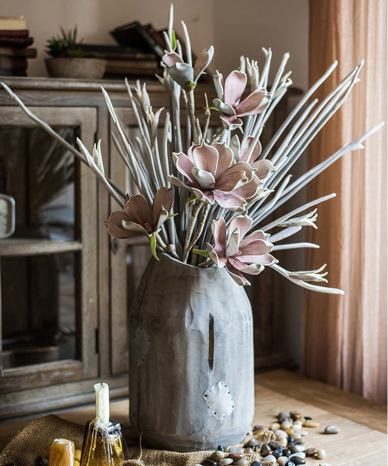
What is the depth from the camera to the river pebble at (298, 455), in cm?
108.4
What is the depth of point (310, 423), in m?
1.23
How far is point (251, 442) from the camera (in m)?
1.11
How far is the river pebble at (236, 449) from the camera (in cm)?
106.8
